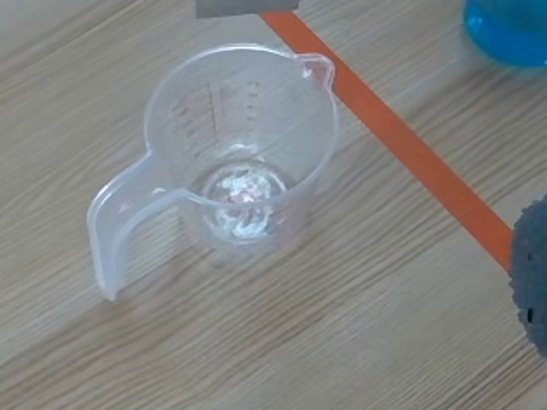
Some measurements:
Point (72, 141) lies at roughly 42.8 cm from the camera.
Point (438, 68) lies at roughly 45.8 cm from the camera.
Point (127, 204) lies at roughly 33.1 cm from the camera.
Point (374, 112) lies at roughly 44.0 cm from the camera.
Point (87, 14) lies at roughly 47.5 cm from the camera.
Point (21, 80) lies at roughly 44.9 cm from the camera.
